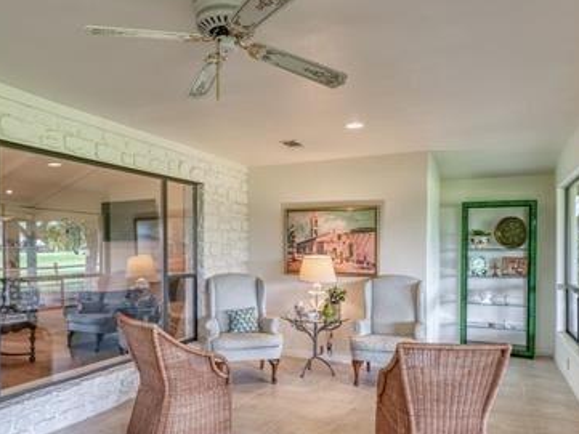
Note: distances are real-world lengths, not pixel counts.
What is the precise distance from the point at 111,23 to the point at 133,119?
5.62 ft

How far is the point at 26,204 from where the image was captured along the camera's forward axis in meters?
3.41

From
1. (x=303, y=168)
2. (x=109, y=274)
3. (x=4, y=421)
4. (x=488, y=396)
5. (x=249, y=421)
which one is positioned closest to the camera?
(x=488, y=396)

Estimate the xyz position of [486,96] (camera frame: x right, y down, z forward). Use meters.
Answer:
(1.37, -0.83, 3.36)

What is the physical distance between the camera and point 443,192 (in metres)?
6.58

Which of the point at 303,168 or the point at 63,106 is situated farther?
the point at 303,168

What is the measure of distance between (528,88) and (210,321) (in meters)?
3.31

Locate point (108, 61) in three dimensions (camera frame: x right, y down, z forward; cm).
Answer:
(-106, -89, 268)

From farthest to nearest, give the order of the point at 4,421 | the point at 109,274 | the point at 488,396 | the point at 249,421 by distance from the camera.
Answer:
the point at 109,274
the point at 249,421
the point at 4,421
the point at 488,396

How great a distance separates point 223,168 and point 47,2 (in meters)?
3.61

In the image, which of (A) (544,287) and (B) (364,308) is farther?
(A) (544,287)

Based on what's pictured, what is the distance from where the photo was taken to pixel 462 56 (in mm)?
2676

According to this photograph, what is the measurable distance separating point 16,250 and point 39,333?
0.77 meters

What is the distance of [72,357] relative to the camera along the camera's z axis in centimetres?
382

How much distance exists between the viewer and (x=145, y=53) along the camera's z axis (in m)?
2.56

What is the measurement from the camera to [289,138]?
4.54 metres

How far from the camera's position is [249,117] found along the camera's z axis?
3.81 meters

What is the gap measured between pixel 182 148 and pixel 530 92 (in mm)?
3201

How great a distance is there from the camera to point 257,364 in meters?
5.27

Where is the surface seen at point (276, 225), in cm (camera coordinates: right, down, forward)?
(-18, 12, 586)

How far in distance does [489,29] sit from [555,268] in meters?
4.46

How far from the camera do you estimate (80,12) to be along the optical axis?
212cm

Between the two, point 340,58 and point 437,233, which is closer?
point 340,58
